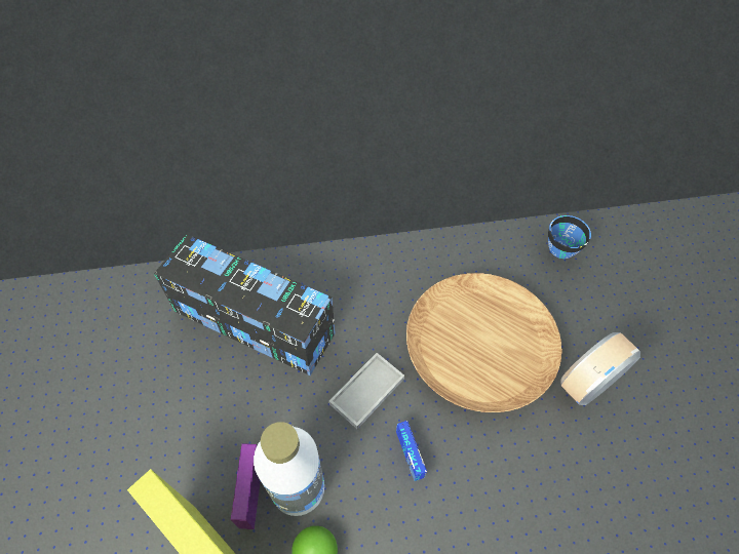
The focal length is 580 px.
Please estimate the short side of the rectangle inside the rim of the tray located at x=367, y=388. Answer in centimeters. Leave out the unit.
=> 4
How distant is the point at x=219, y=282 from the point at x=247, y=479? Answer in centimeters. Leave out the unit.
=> 21
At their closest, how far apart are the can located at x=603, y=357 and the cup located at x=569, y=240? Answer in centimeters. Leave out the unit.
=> 13
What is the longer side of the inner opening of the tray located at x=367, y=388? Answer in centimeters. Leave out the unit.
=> 7
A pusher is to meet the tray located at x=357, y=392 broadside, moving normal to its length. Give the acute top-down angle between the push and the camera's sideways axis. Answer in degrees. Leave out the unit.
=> 41
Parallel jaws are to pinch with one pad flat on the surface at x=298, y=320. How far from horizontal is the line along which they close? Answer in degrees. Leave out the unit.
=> 90
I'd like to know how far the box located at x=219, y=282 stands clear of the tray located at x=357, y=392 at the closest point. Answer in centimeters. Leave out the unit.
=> 4
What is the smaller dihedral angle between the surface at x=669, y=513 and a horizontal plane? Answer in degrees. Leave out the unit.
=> 0
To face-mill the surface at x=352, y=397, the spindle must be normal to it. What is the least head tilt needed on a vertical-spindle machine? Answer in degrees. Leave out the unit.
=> 0
